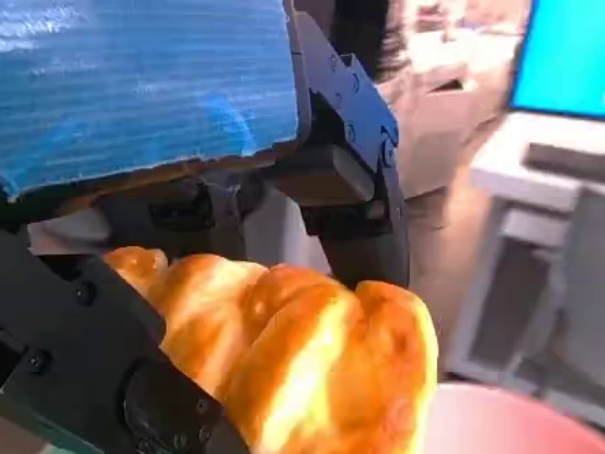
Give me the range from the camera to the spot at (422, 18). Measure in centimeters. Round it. 265 cm.
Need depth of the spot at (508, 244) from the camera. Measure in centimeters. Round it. 132 cm.
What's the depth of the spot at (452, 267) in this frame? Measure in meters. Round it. 2.23 m.
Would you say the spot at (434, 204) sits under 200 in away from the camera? Yes.
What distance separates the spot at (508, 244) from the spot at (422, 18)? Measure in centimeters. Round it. 170 cm.
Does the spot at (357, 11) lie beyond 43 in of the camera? Yes.
